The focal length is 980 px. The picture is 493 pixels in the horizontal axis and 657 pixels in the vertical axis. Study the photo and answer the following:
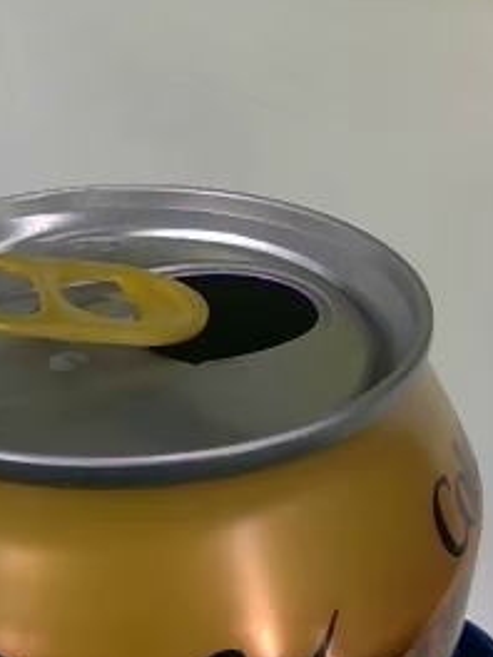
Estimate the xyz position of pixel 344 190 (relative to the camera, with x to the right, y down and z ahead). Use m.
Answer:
(0.039, -0.055, 0.396)

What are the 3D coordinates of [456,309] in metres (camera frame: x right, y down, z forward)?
(0.079, -0.007, 0.382)

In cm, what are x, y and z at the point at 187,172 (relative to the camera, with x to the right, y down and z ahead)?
(-2.5, -6.5, 40.9)

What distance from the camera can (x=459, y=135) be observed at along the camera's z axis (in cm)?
39.1

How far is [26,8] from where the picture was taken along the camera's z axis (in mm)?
435

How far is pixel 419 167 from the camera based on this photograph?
392 mm

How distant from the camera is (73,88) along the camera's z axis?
424mm

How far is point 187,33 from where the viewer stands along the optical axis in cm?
41.9

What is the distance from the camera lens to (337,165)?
398 mm

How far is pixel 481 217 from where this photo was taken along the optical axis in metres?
0.385

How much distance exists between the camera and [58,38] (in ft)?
1.408

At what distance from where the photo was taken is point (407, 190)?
392mm
